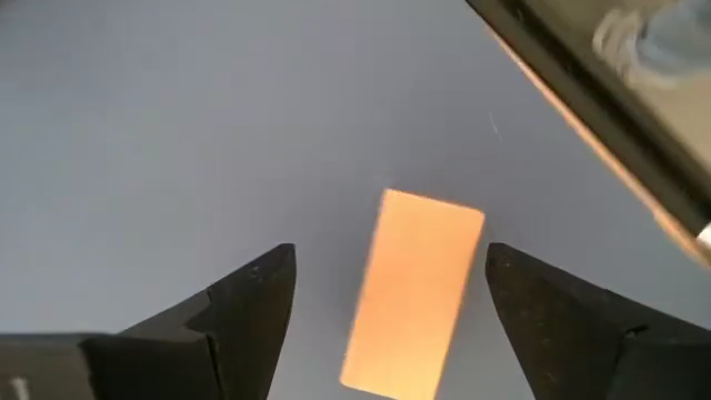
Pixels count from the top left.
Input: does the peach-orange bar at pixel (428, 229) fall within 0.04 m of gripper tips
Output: Yes
